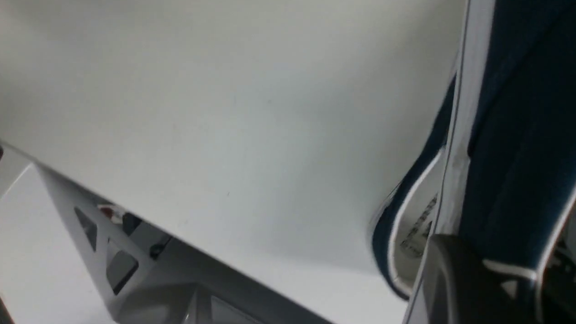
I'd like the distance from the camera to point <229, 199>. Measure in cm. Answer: Somewhere near 35.8 centimetres.
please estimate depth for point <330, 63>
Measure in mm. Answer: Close to 341 millimetres.
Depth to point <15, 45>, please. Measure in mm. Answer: Depth: 380 millimetres.
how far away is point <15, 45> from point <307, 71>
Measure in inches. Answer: Roughly 10.4 inches.
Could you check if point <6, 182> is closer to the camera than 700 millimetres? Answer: yes
